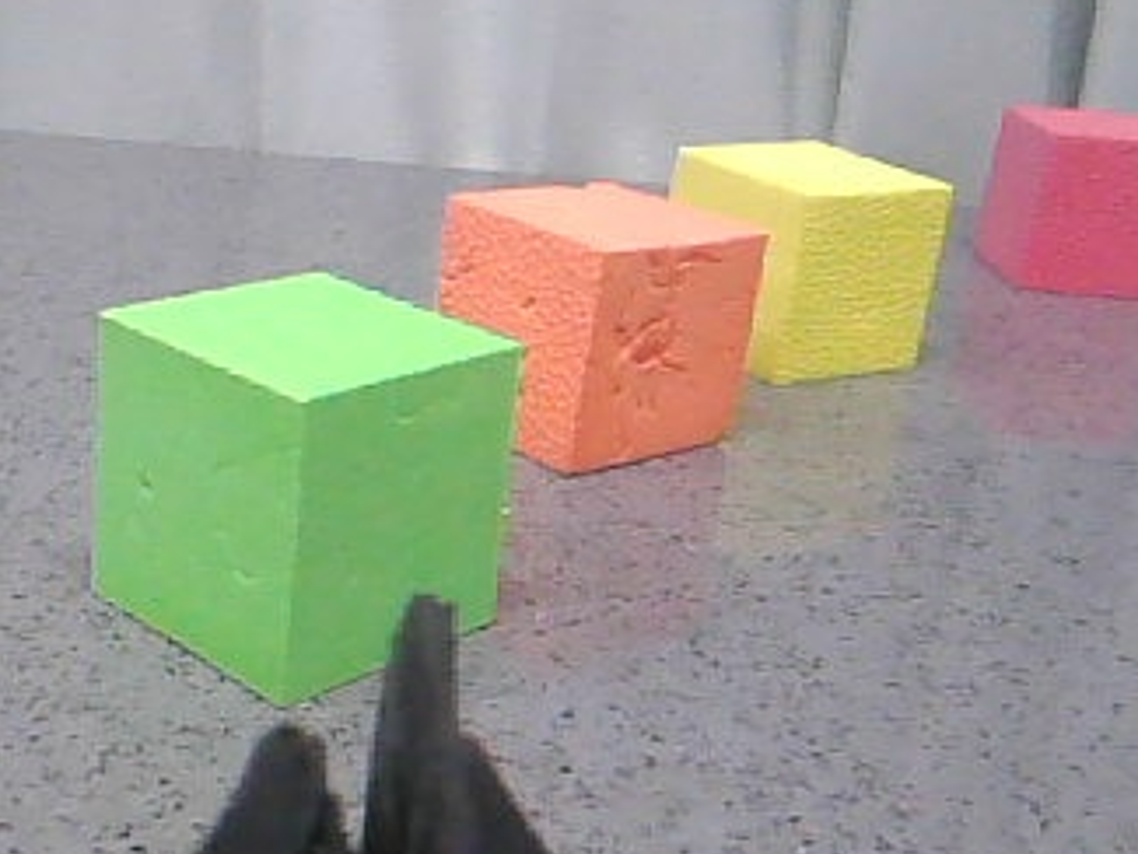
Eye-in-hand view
A gripper closing on the green cube located at (302,484) needs an opening of about 8.3cm.
Along the camera's viewing axis, the green cube located at (302,484) is 30.4cm out.
